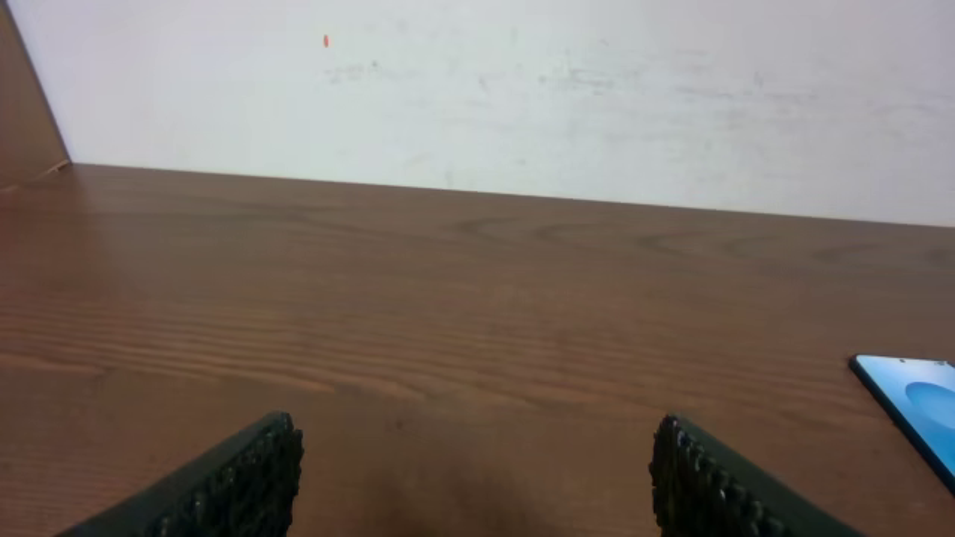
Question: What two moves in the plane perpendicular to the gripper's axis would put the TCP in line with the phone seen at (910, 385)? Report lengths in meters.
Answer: Right: 0.309 m, down: 0.155 m.

